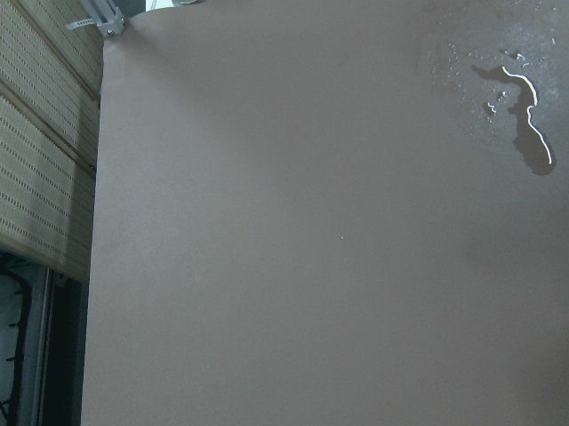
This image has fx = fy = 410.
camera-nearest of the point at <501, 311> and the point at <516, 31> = the point at <501, 311>
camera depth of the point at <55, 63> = 54.2 inches
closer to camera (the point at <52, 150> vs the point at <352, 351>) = the point at <352, 351>
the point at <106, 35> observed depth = 23.9 inches
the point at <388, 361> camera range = 14.9 inches
